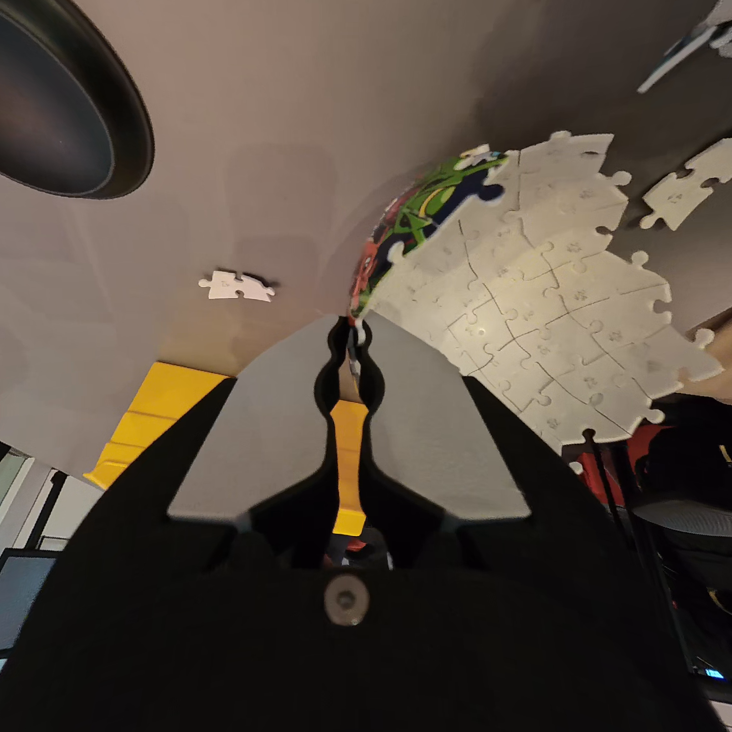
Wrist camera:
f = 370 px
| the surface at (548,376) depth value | 7.3 inches |
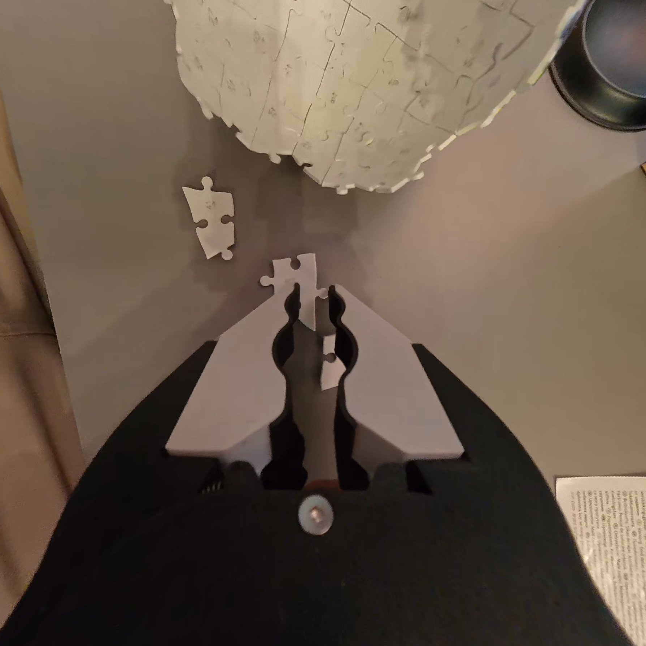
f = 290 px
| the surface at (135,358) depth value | 5.9 inches |
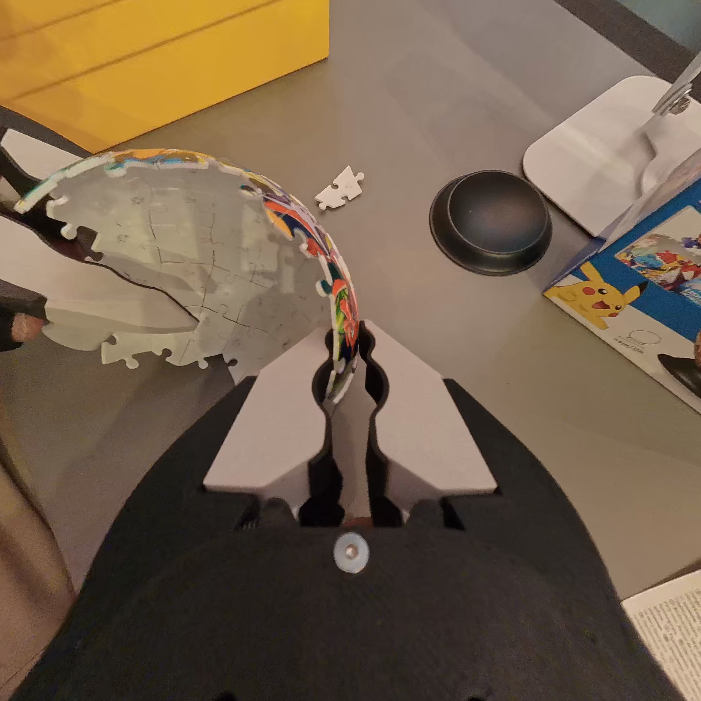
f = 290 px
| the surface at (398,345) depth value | 4.4 inches |
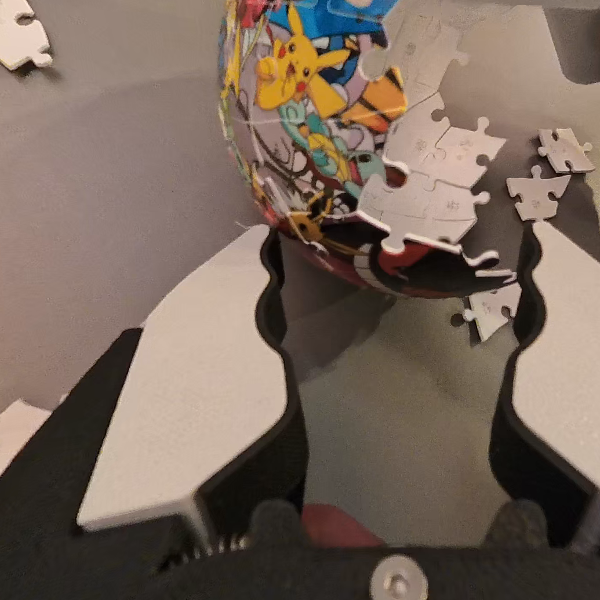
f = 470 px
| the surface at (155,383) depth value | 3.4 inches |
